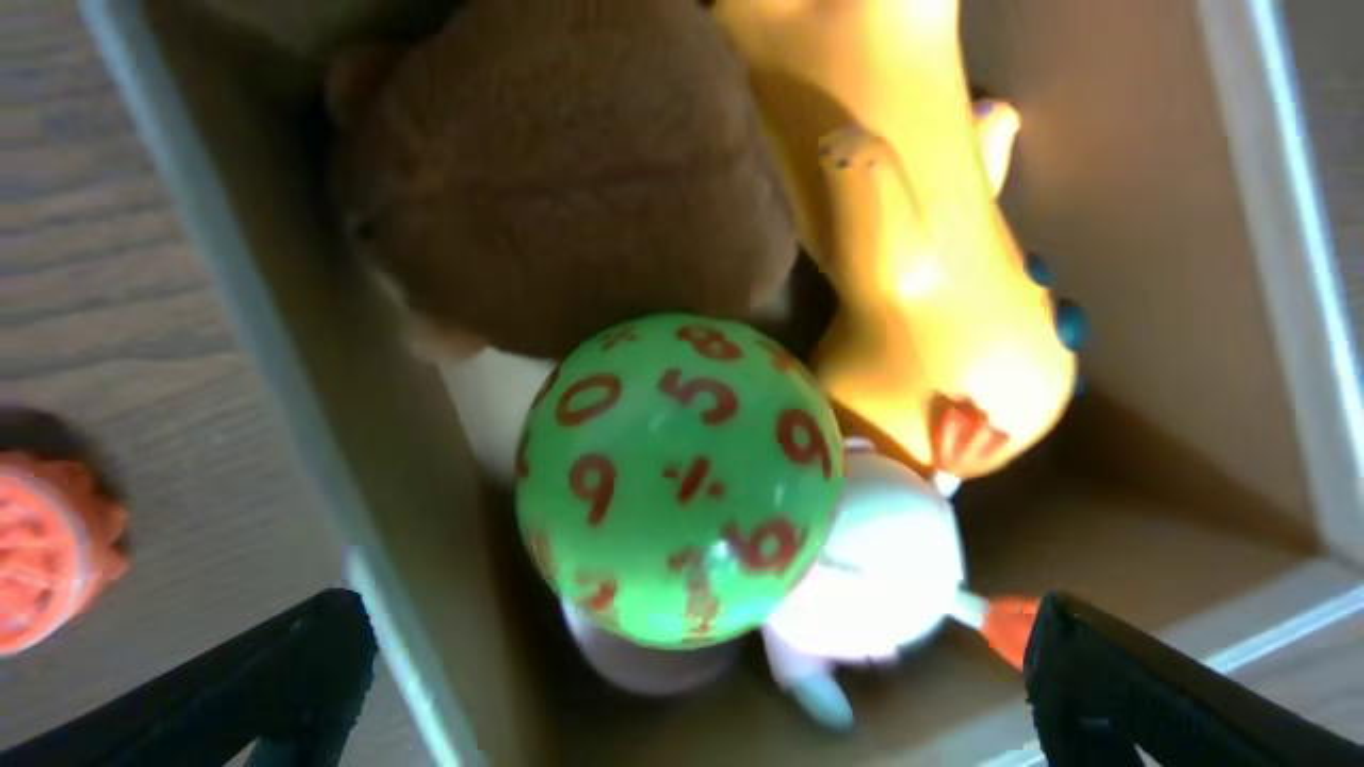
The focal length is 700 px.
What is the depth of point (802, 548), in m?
0.121
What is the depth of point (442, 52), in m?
0.130
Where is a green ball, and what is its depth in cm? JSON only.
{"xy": [678, 457], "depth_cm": 11.3}
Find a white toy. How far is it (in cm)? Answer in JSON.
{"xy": [879, 595], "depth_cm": 15.2}
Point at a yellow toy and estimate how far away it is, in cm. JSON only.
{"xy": [945, 361], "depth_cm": 15.8}
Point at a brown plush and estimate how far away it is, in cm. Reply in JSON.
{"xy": [557, 184], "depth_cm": 13.1}
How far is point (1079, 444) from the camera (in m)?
0.217
